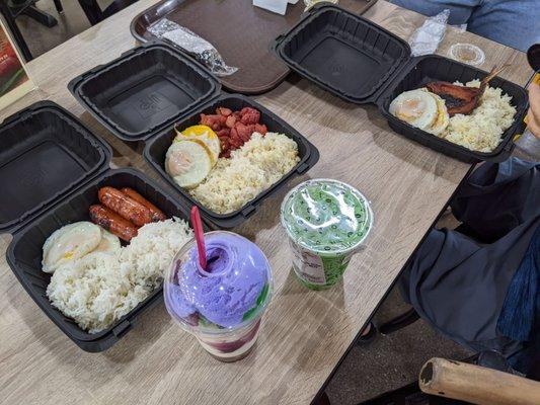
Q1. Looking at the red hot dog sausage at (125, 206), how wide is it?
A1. 2.3 cm

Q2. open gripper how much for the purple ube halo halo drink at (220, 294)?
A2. 10.3 cm

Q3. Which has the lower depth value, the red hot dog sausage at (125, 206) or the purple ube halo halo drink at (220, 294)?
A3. the purple ube halo halo drink

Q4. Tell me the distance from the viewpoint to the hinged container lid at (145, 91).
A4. 93.6 cm

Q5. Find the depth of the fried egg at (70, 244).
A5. 74.5 cm

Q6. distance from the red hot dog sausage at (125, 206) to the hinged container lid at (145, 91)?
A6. 23.3 cm

